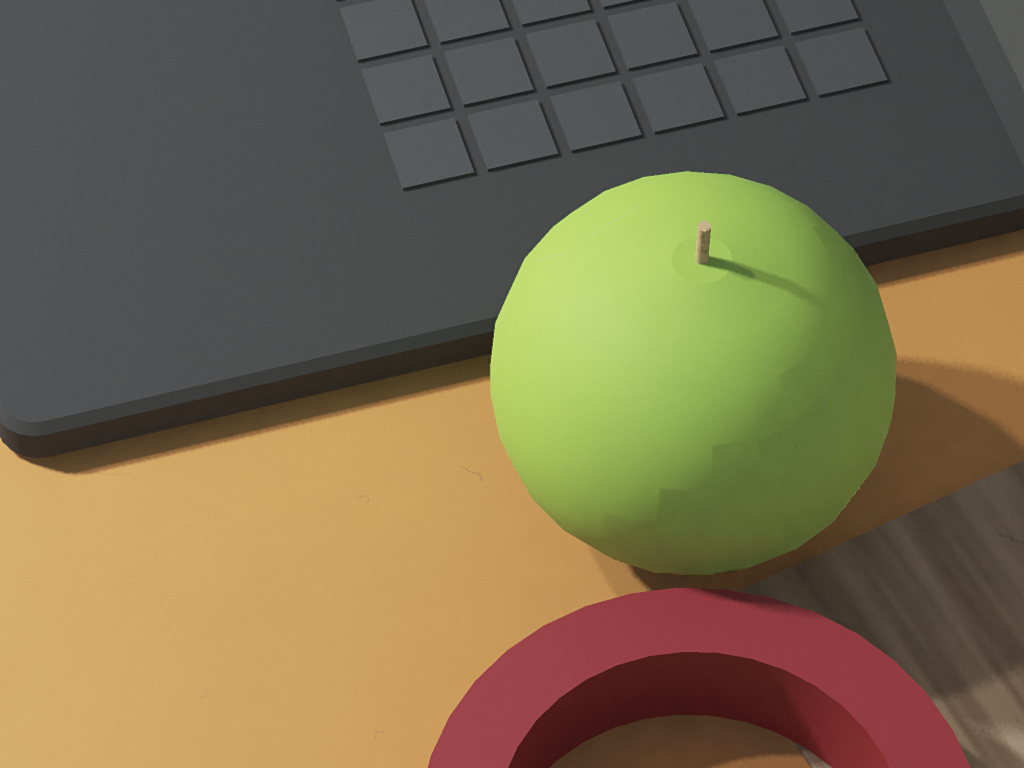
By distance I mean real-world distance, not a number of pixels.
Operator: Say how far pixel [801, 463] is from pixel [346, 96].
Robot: Around 16.1 cm.
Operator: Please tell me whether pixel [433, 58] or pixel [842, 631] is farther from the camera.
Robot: Pixel [433, 58].
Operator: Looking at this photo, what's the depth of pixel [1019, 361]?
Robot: Around 72.1 cm.
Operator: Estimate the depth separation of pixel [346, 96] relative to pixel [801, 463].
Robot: Around 10.7 cm.
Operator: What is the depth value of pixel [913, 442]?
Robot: Around 70.9 cm.
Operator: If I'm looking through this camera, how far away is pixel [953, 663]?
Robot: Around 67.6 cm.
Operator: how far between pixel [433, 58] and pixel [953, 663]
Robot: Around 18.3 cm.
